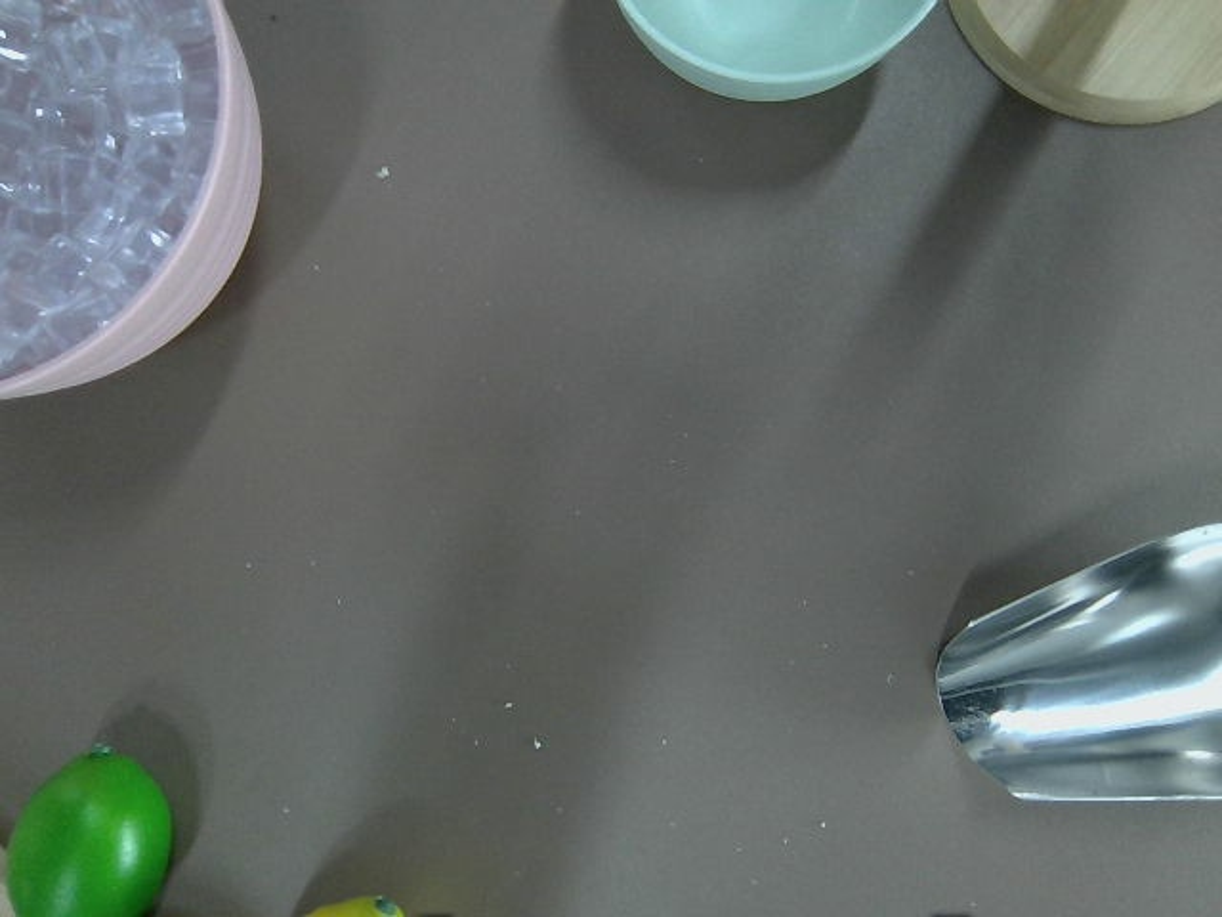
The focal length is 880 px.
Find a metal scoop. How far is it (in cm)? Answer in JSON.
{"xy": [1098, 667], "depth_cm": 33.2}
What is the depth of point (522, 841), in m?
0.356
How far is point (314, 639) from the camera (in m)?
0.365
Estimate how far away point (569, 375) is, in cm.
36.6
